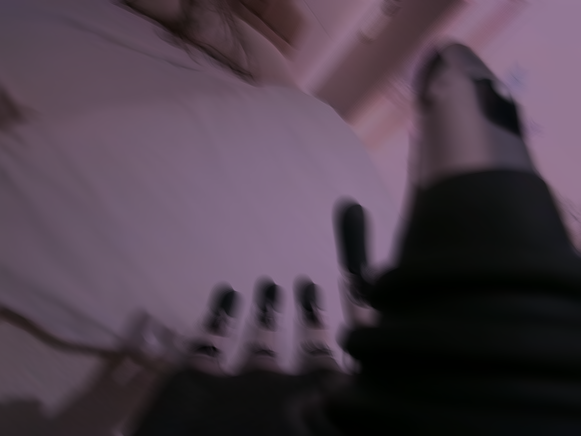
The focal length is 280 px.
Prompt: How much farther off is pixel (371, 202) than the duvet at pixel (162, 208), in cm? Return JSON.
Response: {"estimate_cm": 45}

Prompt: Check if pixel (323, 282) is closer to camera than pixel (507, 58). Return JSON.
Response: {"estimate": true}

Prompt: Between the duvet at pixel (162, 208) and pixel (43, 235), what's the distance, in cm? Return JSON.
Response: {"estimate_cm": 11}

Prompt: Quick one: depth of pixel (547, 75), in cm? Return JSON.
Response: {"estimate_cm": 203}

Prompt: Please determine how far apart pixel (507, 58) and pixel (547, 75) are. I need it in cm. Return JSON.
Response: {"estimate_cm": 32}

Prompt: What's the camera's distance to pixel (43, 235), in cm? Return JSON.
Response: {"estimate_cm": 26}

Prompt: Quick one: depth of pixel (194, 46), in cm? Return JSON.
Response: {"estimate_cm": 108}

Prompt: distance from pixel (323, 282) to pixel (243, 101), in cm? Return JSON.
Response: {"estimate_cm": 49}

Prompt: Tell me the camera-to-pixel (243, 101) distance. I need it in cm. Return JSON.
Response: {"estimate_cm": 68}

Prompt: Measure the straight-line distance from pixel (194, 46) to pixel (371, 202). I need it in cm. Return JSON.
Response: {"estimate_cm": 92}

